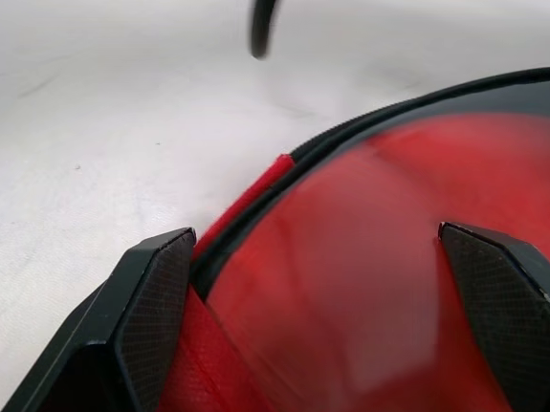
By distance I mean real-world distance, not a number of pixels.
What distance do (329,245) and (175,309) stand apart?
0.04 metres

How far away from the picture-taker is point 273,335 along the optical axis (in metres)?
0.09

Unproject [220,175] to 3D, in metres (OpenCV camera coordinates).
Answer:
(-0.020, -0.011, 0.137)

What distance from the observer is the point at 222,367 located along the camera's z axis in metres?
0.08

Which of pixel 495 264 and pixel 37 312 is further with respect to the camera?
pixel 37 312

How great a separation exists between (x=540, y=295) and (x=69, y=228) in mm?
131

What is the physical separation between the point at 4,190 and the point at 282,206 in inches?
4.17

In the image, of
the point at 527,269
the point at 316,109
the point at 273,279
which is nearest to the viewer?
the point at 527,269

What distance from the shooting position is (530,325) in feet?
0.22

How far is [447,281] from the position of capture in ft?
0.32

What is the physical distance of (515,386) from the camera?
71 millimetres

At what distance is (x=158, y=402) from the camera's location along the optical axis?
0.08 m

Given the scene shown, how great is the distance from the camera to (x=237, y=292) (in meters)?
0.09

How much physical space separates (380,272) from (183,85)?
0.12m

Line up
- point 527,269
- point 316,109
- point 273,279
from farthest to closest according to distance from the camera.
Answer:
point 316,109 > point 273,279 > point 527,269

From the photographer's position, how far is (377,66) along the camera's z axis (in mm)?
163

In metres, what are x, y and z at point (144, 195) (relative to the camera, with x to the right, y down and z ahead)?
(-0.046, -0.004, 0.134)

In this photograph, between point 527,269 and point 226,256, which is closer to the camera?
point 527,269

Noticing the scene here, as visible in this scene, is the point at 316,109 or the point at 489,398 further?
the point at 316,109

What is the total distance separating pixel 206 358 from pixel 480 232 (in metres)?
0.07

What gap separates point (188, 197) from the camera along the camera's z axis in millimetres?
132

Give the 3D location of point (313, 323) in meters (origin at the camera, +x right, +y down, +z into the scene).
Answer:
(0.009, 0.028, 0.089)

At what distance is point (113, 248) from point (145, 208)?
0.056 ft
